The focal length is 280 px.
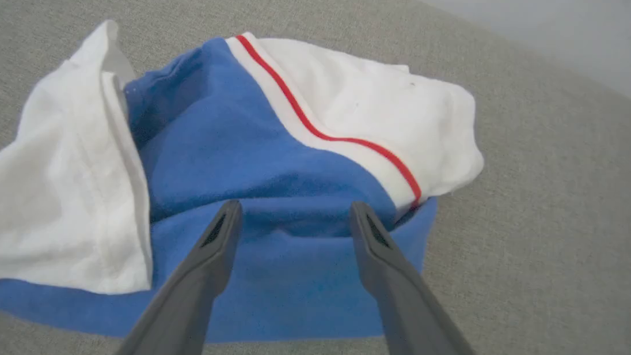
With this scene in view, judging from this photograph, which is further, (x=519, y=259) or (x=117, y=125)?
(x=519, y=259)

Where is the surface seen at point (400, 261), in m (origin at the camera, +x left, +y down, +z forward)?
(-0.025, 0.024, 0.082)

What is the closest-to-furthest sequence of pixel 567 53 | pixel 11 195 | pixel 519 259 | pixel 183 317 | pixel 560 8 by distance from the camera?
pixel 183 317, pixel 11 195, pixel 519 259, pixel 560 8, pixel 567 53

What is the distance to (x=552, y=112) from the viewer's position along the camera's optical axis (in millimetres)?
241

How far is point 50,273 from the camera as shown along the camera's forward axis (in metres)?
0.117

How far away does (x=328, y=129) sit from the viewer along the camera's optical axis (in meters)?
0.158

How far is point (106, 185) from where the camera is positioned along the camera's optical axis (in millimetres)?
114

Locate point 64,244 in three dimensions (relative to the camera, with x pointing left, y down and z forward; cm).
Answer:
(10.9, 2.9, 11.2)

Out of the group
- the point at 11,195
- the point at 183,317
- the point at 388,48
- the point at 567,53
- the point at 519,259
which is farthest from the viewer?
the point at 567,53

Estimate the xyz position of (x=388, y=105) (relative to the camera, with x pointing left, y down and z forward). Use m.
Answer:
(-0.041, -0.041, 0.167)

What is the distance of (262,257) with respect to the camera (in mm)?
123

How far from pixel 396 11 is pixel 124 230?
0.906 ft

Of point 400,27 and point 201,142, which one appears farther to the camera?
point 400,27

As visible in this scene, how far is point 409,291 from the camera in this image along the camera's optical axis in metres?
0.072

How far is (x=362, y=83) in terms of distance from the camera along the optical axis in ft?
0.581

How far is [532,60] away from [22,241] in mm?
380

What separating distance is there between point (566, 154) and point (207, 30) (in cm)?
29.6

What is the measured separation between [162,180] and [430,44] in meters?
0.239

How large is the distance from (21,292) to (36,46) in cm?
18.2

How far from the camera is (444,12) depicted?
10.84 inches

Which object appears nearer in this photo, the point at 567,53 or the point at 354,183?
the point at 354,183

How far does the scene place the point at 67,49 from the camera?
0.198m

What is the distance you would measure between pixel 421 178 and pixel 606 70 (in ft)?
1.504
